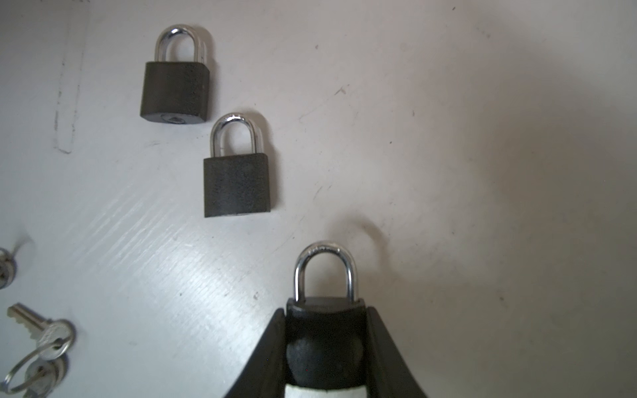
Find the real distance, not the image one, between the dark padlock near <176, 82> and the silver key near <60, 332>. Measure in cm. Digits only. 13.5
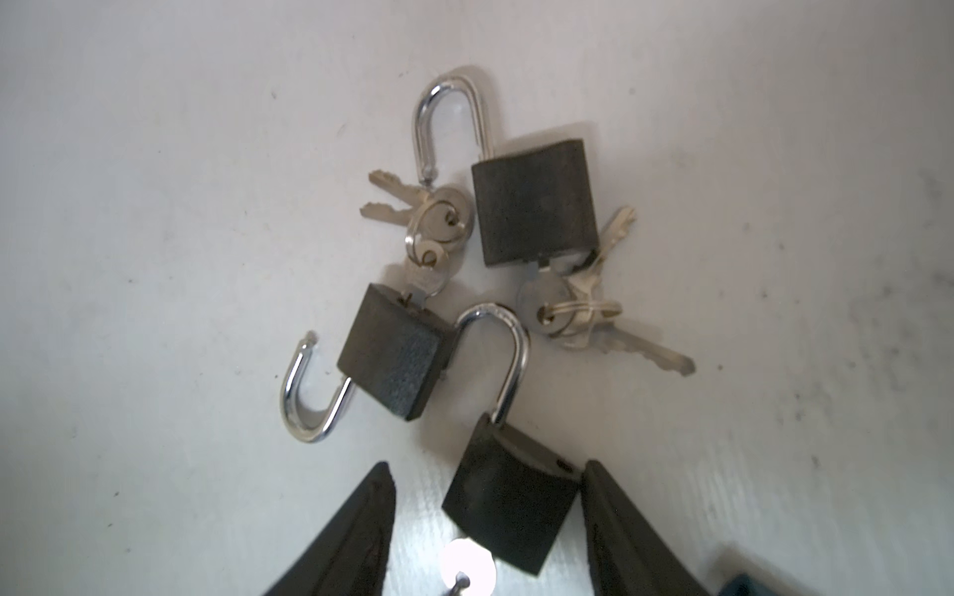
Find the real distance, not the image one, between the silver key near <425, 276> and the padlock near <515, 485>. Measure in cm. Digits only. 6.3
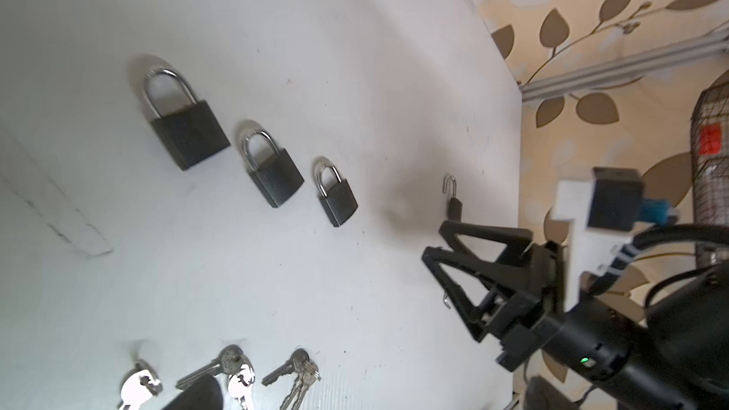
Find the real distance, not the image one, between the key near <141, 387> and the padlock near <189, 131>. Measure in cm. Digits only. 13.4
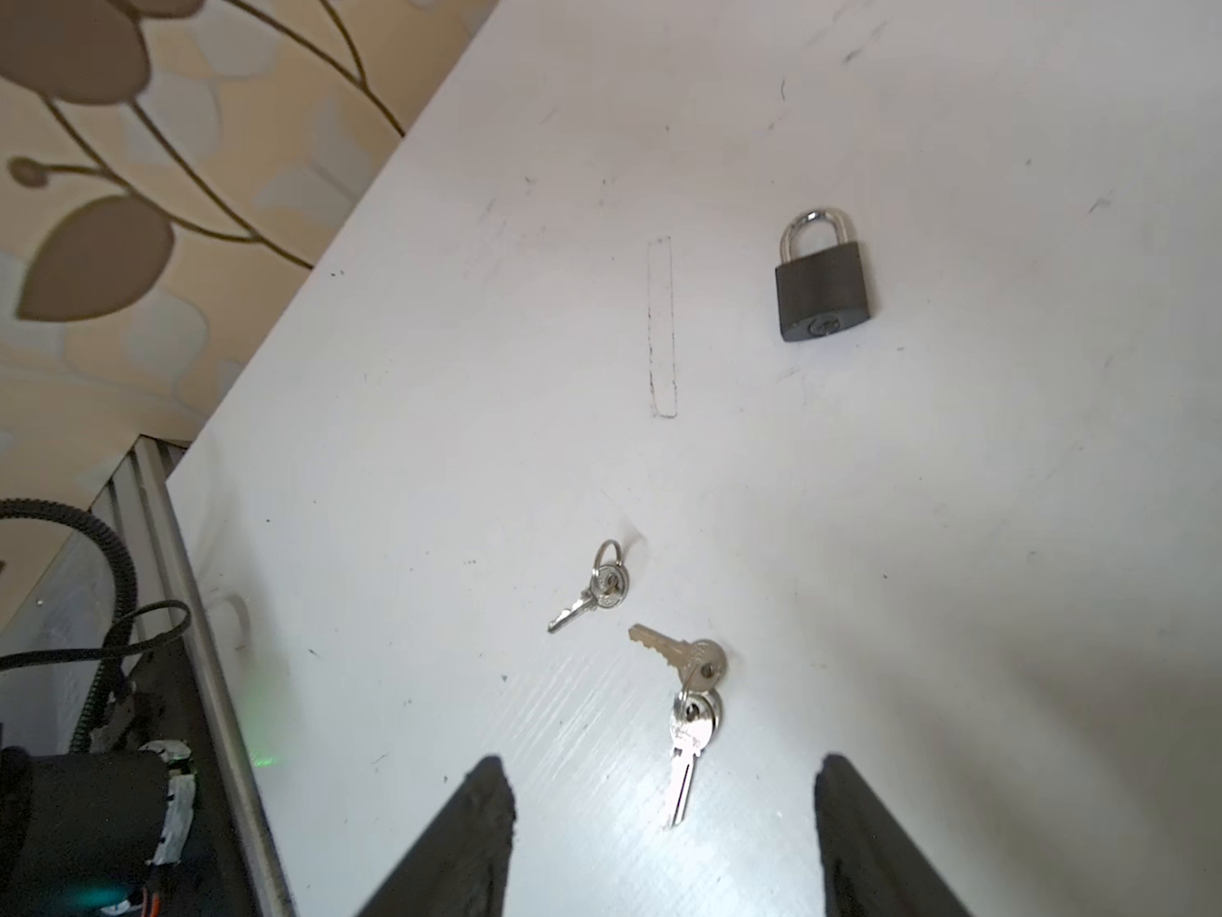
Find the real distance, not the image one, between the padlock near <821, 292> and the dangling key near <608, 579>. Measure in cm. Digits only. 13.0
